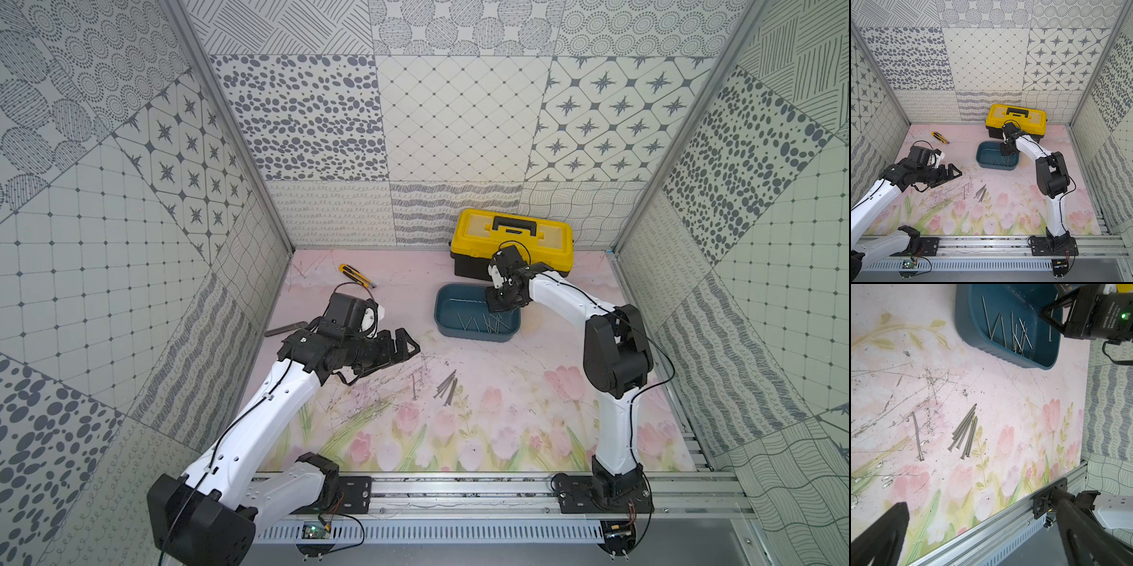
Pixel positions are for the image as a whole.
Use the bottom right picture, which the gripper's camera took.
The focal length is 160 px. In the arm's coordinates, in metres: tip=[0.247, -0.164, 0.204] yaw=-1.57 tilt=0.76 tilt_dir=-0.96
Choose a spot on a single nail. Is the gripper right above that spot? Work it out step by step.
Single nail: at (917, 436)
Where the gripper would land: (907, 449)
Error right in the image: about 0.014 m
Error up in the image: about 0.019 m
Image right, in the arm's axes = (cos(yaw), sin(yaw)) = (cos(-1.57), sin(-1.57)) = (0.001, -1.000)
Image up, in the arm's axes = (-sin(yaw), cos(yaw)) = (1.000, 0.001)
Move = error right * image right + error up * image up = 0.014 * (0.001, -1.000) + 0.019 * (1.000, 0.001) = (0.019, -0.014) m
Goal = tip + move = (0.247, -0.164) + (0.019, -0.014) = (0.266, -0.178) m
Length of the move = sqrt(0.019^2 + (-0.014)^2) = 0.024 m
Lined up (within 0.02 m)? 0.024 >= 0.02, so no
